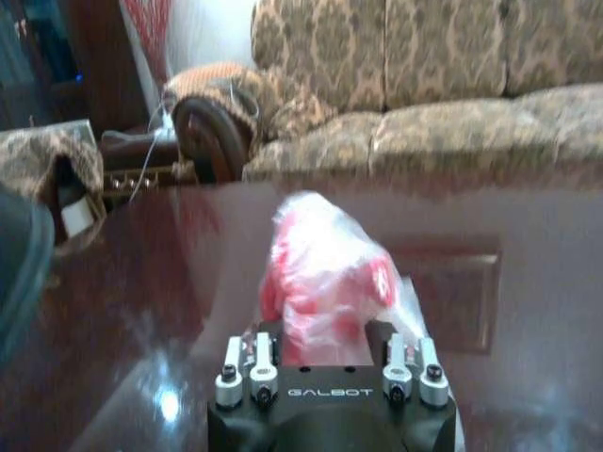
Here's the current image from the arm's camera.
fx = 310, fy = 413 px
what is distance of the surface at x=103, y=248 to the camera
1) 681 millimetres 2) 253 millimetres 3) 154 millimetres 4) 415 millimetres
1) 681 millimetres

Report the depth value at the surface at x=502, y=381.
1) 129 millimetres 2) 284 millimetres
2) 284 millimetres

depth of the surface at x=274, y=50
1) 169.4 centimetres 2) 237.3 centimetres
1) 169.4 centimetres

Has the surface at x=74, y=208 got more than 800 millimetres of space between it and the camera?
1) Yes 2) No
1) Yes

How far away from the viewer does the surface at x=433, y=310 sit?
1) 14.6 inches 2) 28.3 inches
1) 14.6 inches

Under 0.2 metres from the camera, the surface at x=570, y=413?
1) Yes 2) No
2) No

